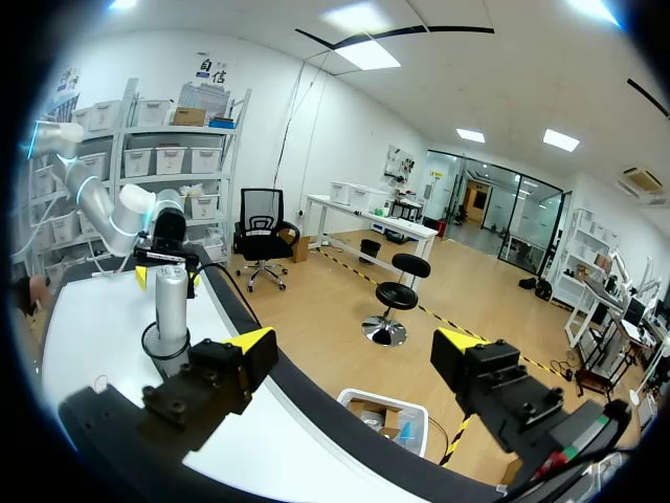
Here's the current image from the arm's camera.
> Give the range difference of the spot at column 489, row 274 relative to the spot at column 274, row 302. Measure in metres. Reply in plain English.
The difference in camera distance, the spot at column 489, row 274 minus the spot at column 274, row 302, is 1.71 m.
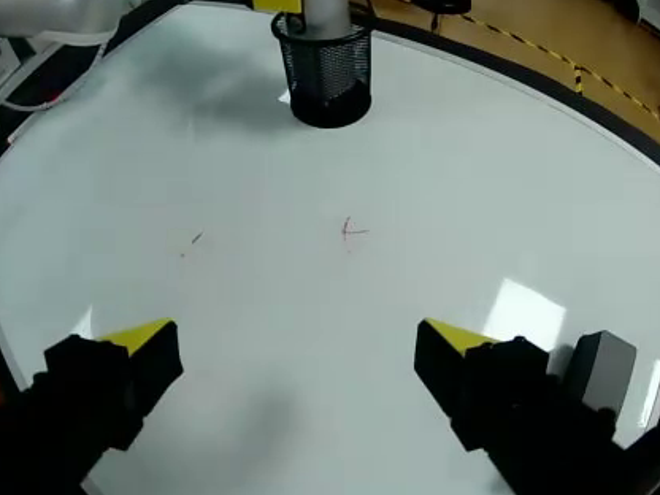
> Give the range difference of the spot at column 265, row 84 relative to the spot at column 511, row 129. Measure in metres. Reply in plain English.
The difference in camera distance, the spot at column 265, row 84 minus the spot at column 511, row 129, is 0.05 m.
